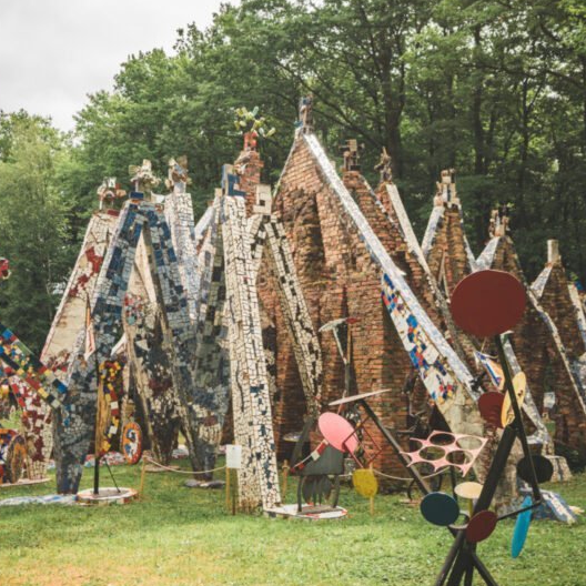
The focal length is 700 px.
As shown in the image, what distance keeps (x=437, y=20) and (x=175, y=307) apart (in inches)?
590

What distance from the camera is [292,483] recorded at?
1066cm

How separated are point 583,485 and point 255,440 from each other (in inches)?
212

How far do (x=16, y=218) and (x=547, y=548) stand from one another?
2472cm

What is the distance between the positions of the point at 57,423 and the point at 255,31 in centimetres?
1625

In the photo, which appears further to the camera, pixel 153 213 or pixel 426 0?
pixel 426 0

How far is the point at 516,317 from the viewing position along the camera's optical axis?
392 centimetres

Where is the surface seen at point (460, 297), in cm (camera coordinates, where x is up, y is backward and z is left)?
(-3, -397, -94)

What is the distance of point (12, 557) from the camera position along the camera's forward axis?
6448 mm

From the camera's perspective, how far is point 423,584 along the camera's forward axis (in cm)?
554

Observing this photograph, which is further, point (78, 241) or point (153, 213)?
point (78, 241)

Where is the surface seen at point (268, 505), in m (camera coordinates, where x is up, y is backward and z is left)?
(-2.47, -8.09, 0.29)

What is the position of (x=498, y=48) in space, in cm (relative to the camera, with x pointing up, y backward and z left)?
(665, -1920, -559)

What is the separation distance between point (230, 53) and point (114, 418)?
16.1 metres

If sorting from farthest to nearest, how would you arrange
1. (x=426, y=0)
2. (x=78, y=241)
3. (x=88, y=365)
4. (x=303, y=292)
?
(x=78, y=241) → (x=426, y=0) → (x=303, y=292) → (x=88, y=365)

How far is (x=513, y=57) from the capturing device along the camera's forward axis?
64.0 ft

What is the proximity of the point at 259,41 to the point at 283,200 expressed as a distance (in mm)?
11542

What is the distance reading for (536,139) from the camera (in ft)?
88.8

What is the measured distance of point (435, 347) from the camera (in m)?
8.67

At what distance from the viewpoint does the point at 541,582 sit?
565cm

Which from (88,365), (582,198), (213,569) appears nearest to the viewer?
(213,569)

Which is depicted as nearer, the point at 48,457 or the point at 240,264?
the point at 240,264

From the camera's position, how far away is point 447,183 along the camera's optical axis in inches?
548
